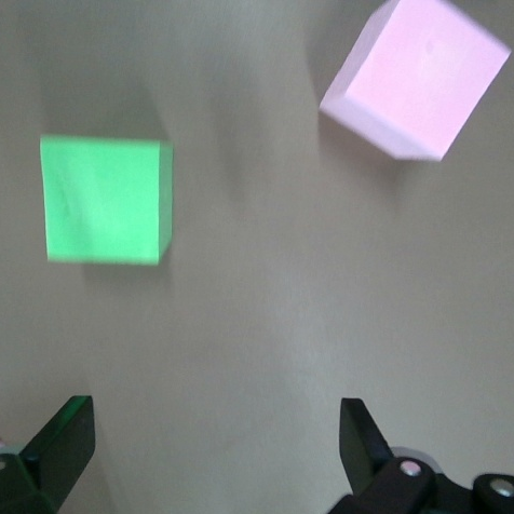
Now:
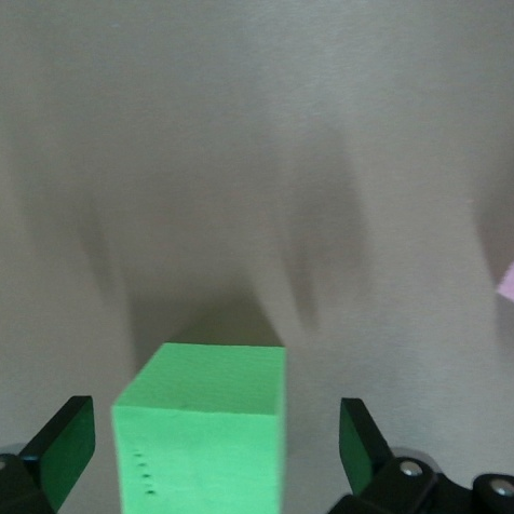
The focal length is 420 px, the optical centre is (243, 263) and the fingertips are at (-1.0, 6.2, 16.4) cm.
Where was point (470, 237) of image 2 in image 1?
[303, 64]
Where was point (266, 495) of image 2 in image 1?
[151, 212]
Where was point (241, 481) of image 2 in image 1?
[133, 200]
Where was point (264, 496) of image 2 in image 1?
[150, 212]
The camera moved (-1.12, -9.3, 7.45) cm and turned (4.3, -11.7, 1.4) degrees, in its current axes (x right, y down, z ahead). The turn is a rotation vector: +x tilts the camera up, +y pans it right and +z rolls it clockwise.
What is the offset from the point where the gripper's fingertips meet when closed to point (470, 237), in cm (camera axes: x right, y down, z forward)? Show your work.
Match in image 1: (303, 64)
Lens distortion: small
Corrected for the turn = (303, 64) rotated by (-4.3, 11.7, -1.4) degrees = (386, 90)
Parallax in y = 90 - 237 = -147 px
Pixels from centre = 90 - 263 = -173 px
Depth = (focal length * move down - pixels from centre * move ahead) / parallax = (420 * (-9.3) - (-173) * 7.45) / (-147) = (-3906 - (-1288.85)) / (-147) = -2617.15 / (-147) = 17.8 cm
Right of the camera = (x - centre x) * depth / focal length = (470 - 243) * 17.8 / 420 = 9.6 cm
Down from the camera = (y - centre y) * depth / focal length = (237 - 263) * 17.8 / 420 = -1.1 cm
Offset = (right, down, depth) - fingertips = (9.6, -1.1, 17.8) - (-1.0, 6.2, 16.4) = (10.6, -7.3, 1.4) cm
Would the fingertips close on that exact spot? no
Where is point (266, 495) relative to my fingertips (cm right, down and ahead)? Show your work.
Match in image 1: (151, 212)
Lens distortion: small
Corrected for the turn = (151, 212) rotated by (-4.3, 11.7, -1.4) degrees = (238, 246)
Parallax in y = 246 - 495 = -249 px
Pixels from centre = 246 - 263 = -17 px
Depth = (focal length * move down - pixels from centre * move ahead) / parallax = (420 * (-9.3) - (-17) * 7.45) / (-249) = (-3906 - (-126.65)) / (-249) = -3779.35 / (-249) = 15.2 cm
Right of the camera = (x - centre x) * depth / focal length = (266 - 243) * 15.2 / 420 = 0.8 cm
Down from the camera = (y - centre y) * depth / focal length = (495 - 263) * 15.2 / 420 = 8.4 cm
Offset = (right, down, depth) - fingertips = (0.8, 8.4, 15.2) - (-1.0, 6.2, 16.4) = (1.8, 2.2, -1.2) cm
Would the fingertips close on that exact spot? no
